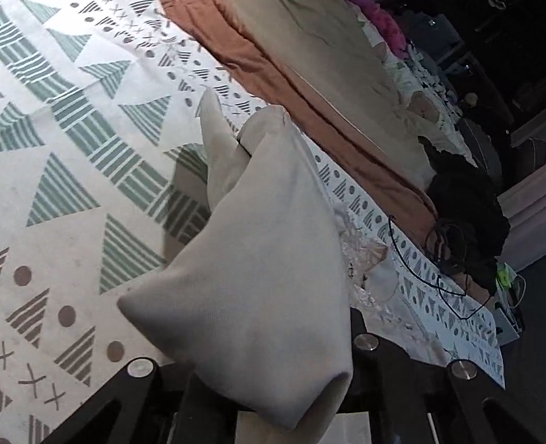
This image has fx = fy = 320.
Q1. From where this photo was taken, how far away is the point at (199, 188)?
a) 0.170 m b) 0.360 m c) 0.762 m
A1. b)

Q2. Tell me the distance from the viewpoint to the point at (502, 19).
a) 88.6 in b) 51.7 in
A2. b)

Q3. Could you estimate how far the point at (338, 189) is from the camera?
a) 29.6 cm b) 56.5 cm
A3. b)

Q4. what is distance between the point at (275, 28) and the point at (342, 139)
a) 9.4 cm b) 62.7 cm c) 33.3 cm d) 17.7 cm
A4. c)

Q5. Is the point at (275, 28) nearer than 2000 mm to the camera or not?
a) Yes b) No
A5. a)

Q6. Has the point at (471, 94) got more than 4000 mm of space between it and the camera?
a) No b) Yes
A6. a)

